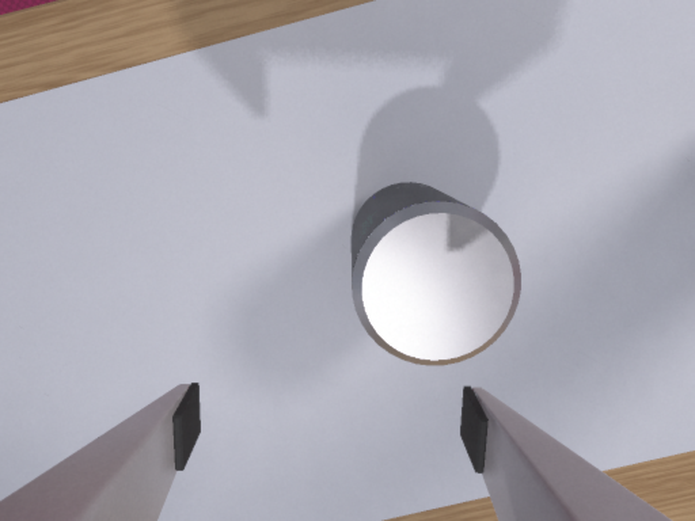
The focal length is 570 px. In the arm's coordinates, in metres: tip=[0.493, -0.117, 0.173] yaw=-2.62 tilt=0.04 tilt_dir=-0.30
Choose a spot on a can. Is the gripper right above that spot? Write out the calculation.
Can: pixel (430, 274)
Going straight down, the gripper lands at: (342, 255)
Gap right in the image ~ 0.035 m
Gap up in the image ~ 0.017 m (measured in the arm's xy plane; from this camera angle, the point appears below the landing spot)
Image right, in the arm's axes = (cos(yaw), sin(yaw)) = (cos(-2.62), sin(-2.62)) = (-0.867, -0.498)
Image up, in the arm's axes = (-sin(yaw), cos(yaw)) = (0.498, -0.867)
Move = gap right * image right + gap up * image up = 0.035 * (-0.867, -0.498) + 0.017 * (0.498, -0.867) = (-0.022, -0.032) m
Goal = tip + move = (0.493, -0.117) + (-0.022, -0.032) = (0.471, -0.149) m
Distance to move = sqrt((-0.022)**2 + (-0.032)**2) = 0.039 m
Lined up (within 0.02 m)? 0.039 >= 0.02, so no
